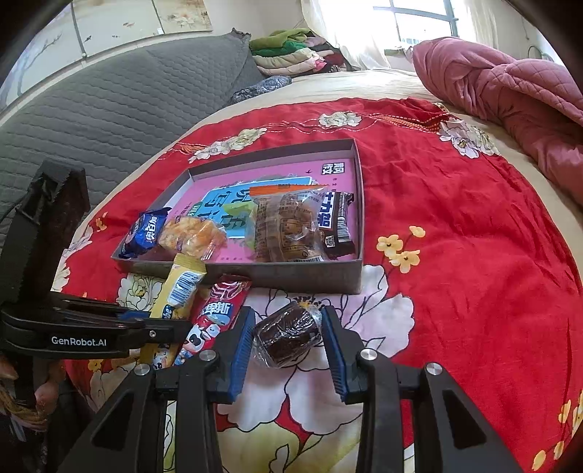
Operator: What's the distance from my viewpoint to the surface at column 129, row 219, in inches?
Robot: It's 13.7 in away.
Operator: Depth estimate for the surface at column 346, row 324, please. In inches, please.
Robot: Somewhere near 5.7 in.
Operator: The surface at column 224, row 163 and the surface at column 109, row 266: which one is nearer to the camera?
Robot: The surface at column 109, row 266 is nearer the lens.
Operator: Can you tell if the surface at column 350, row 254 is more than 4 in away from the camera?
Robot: Yes
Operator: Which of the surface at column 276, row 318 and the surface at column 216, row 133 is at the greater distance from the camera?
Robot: The surface at column 216, row 133 is further away.
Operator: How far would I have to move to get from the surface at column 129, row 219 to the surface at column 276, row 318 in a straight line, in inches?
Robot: Best guess: 15.7 in.
